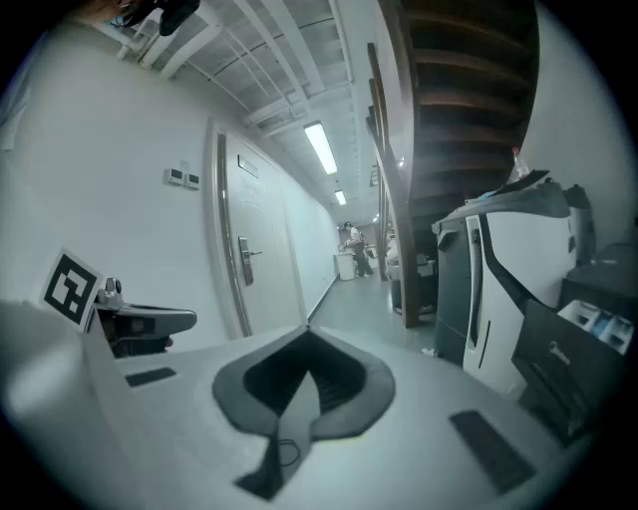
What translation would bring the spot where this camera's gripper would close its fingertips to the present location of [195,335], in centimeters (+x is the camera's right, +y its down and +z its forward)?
(-59.8, 36.5, 50.8)

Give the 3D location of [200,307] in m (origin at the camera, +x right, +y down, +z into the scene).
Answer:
(-0.603, 0.284, 0.685)

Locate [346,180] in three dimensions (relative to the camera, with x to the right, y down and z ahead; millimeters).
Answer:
(810, -1764, 3321)

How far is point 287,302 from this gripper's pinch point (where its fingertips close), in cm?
151.4

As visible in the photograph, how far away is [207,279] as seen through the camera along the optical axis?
0.763 m

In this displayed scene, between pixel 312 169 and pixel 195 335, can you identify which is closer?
pixel 195 335

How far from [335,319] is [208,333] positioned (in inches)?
64.15

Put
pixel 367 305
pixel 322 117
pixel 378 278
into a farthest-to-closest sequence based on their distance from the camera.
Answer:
pixel 378 278 > pixel 367 305 > pixel 322 117

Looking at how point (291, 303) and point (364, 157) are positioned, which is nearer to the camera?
point (291, 303)

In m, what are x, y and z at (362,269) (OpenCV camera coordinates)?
(1.359, 0.394, 3.963)

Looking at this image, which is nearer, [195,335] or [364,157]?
[195,335]

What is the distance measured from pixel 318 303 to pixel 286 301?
1.057m

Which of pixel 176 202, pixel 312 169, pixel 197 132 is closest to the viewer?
pixel 176 202

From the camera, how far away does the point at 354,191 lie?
3752mm

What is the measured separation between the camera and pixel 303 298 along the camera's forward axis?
1922mm

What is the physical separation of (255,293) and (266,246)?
43.4cm

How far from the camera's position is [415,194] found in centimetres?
120.4

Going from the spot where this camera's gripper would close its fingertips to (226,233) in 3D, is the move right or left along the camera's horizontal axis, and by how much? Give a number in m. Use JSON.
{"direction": "left", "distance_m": 0.545}

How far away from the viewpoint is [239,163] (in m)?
1.049

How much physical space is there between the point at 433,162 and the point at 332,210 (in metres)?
3.216

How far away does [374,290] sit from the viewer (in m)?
2.794

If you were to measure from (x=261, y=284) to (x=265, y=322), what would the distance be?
1.024 ft

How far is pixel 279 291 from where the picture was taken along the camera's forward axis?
1.412 m

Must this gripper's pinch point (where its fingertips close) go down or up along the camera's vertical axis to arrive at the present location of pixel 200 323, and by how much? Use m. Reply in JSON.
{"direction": "down", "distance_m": 0.314}

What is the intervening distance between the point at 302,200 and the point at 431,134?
200.4cm

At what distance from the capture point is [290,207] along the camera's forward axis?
1.981 m

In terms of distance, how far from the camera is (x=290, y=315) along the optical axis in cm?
154.3
